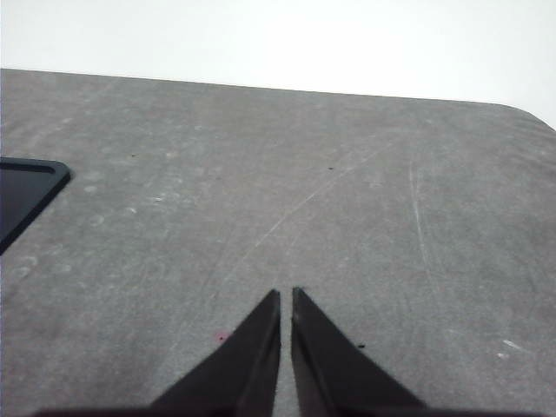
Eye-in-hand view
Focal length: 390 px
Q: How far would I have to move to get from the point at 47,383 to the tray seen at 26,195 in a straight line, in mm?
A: roughly 206 mm
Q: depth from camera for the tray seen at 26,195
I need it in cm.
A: roughly 35.9 cm
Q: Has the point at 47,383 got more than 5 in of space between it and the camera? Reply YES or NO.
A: YES
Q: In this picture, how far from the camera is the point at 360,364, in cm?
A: roughly 8.0 cm
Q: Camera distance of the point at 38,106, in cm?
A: roughly 54.6 cm
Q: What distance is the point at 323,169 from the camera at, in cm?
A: roughly 45.8 cm
